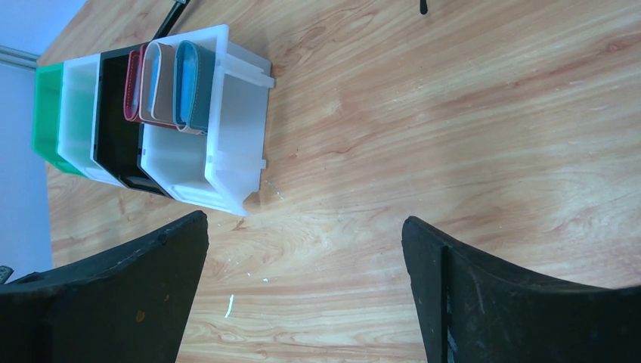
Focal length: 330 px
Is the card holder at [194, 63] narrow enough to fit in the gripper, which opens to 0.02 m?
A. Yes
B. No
B
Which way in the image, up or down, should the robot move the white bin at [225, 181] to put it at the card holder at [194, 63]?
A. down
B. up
B
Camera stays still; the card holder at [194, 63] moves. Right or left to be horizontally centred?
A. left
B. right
B
